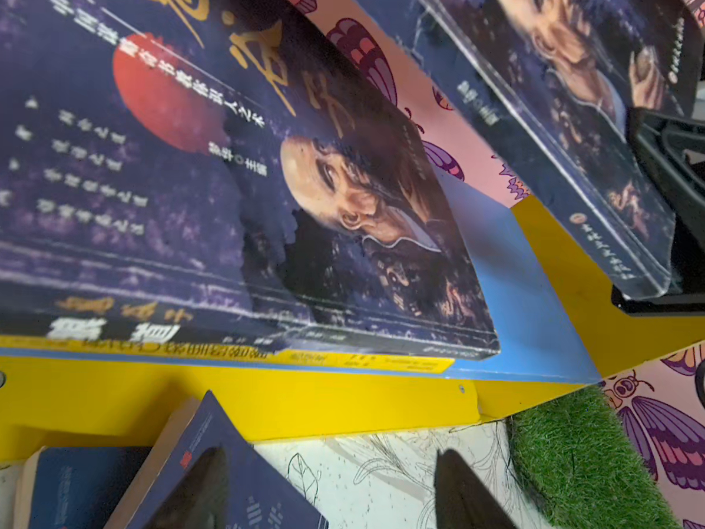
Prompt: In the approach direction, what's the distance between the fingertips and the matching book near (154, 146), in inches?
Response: 1.7in

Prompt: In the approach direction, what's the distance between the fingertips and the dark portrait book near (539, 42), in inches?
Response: 3.4in

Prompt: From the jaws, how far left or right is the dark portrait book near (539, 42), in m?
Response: right: 0.069m

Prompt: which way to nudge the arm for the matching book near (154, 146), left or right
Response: left

